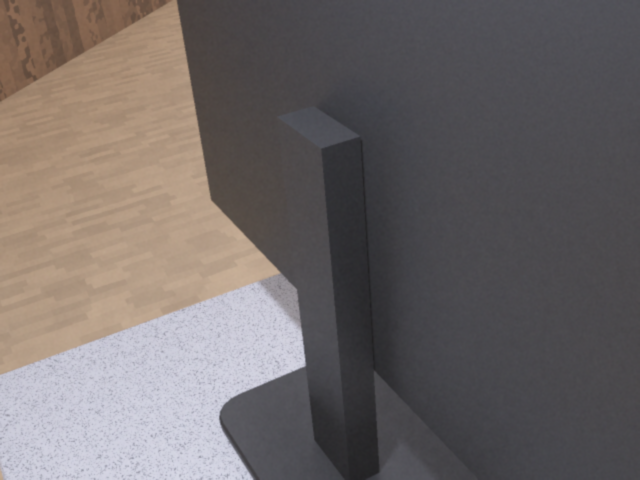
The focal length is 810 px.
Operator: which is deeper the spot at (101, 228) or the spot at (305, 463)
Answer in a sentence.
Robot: For the spot at (101, 228) versus the spot at (305, 463), the deeper object is the spot at (101, 228).
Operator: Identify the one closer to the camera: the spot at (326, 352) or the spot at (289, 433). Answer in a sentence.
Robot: Looking at the spot at (326, 352) and the spot at (289, 433), what sits nearer the lens is the spot at (326, 352).
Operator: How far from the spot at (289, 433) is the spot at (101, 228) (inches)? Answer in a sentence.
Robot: Measured in 3D, the distance from the spot at (101, 228) to the spot at (289, 433) is 86.1 inches.
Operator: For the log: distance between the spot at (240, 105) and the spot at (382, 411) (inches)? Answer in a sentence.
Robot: The segment joining the spot at (240, 105) and the spot at (382, 411) has a length of 10.4 inches.
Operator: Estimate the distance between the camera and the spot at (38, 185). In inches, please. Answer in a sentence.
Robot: From where the picture was taken, the spot at (38, 185) is about 118.4 inches away.
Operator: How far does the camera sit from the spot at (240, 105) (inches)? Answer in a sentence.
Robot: The spot at (240, 105) appears at a camera distance of 24.1 inches.
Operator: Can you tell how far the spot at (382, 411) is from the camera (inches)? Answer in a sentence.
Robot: Relative to the camera, the spot at (382, 411) sits at a depth of 25.5 inches.
